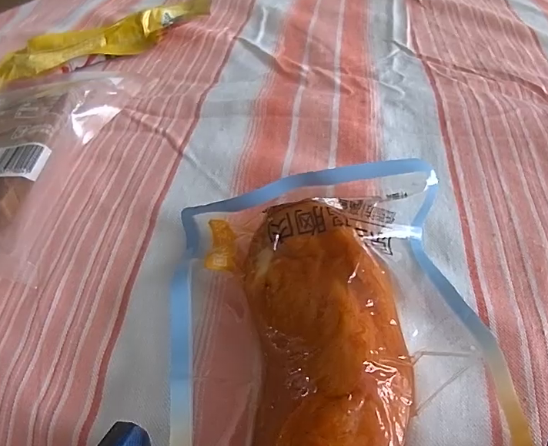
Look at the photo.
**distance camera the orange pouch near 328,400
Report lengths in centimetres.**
9.6 centimetres

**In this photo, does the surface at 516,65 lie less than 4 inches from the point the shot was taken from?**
no

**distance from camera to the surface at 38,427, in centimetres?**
11.8 centimetres

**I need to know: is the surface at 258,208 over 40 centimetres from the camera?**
no

